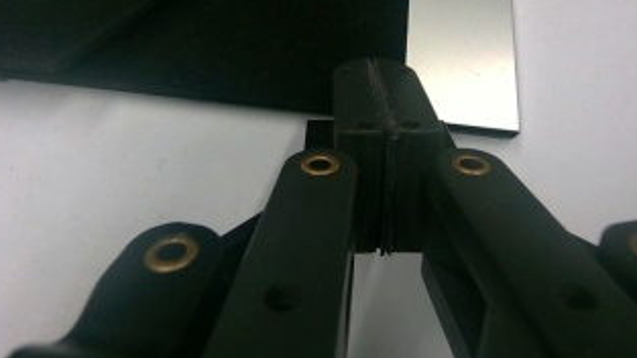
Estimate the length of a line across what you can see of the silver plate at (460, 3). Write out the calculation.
Actual span ≈ 3.1 cm
Edges: (410, 6), (512, 0)
Span in the image = √((512 - 410)² + (6 - 0)²) = 102 px
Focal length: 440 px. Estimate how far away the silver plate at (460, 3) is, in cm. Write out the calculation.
Depth = focal length · actual span / span in the image = 440 · 3.1 / 102 = 13.4 cm
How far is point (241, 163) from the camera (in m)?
0.105
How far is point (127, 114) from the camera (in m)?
0.109
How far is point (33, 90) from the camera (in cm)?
11.2
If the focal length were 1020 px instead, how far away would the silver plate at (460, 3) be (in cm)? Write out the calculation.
Depth = focal length · actual span / span in the image = 1020 · 3.1 / 102 = 31.0 cm
